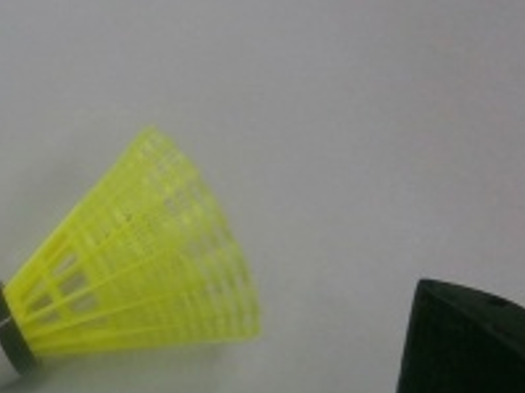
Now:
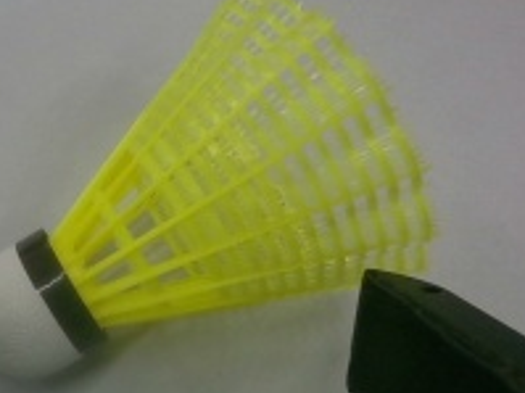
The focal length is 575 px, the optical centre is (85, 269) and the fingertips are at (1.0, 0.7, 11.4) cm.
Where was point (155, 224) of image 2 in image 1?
[79, 287]
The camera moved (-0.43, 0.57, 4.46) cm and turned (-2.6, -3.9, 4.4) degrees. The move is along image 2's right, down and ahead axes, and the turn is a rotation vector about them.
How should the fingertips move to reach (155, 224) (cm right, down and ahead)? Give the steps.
In image 1: (79, 287)
Lens distortion: small
With the camera's turn undone = (79, 287) rotated by (2.6, 3.9, -4.4) degrees = (119, 260)
Parallax in x = 119 - 155 = -36 px
Pixels from centre = 119 - 85 = 34 px
Depth = (focal length * move right - pixels from centre * move ahead) / parallax = (575 * (-0.43) - 34 * 4.46) / (-36) = (-247.25 - 151.64) / (-36) = -398.89 / (-36) = 11.1 cm
Right of the camera = (x - centre x) * depth / focal length = (155 - 85) * 11.1 / 575 = 1.4 cm
Down from the camera = (y - centre y) * depth / focal length = (224 - 269) * 11.1 / 575 = -0.9 cm
Offset = (right, down, depth) - fingertips = (1.4, -0.9, 11.1) - (1.0, 0.7, 11.4) = (0.4, -1.6, -0.3) cm
Is that point where the fingertips would close? maybe
